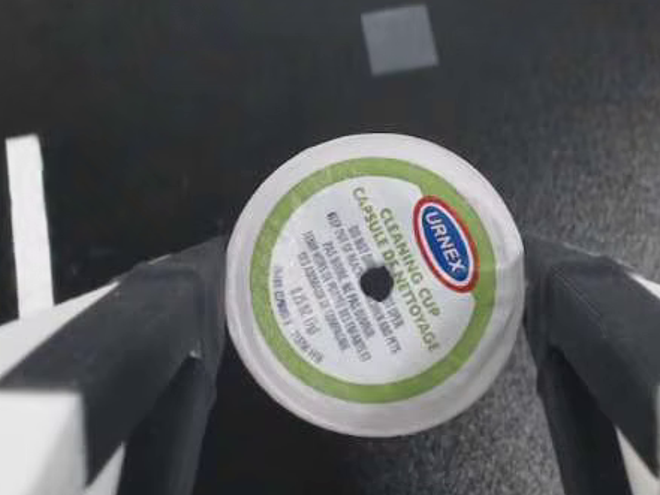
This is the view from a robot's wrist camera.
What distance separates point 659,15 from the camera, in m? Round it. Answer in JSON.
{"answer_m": 0.26}
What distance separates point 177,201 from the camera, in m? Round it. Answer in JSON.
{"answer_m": 0.26}
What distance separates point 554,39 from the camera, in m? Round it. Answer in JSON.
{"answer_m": 0.26}
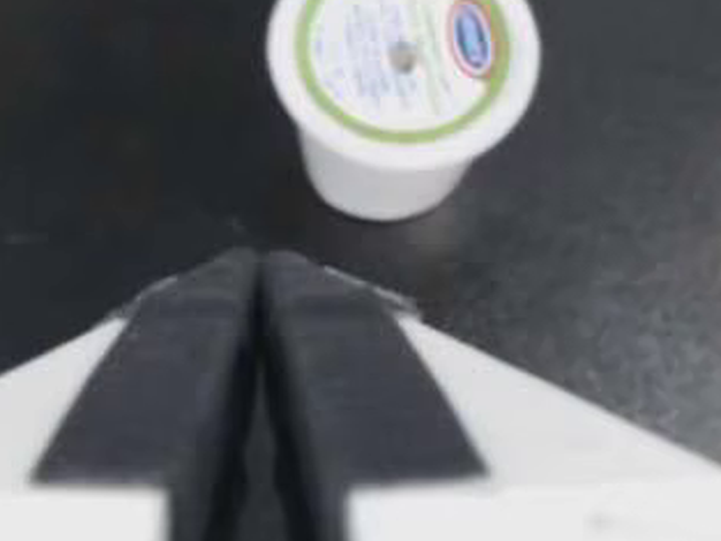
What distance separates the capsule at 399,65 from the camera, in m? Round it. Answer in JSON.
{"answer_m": 0.27}
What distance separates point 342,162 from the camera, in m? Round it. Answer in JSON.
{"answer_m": 0.27}
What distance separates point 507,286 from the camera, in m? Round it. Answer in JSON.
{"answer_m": 0.30}
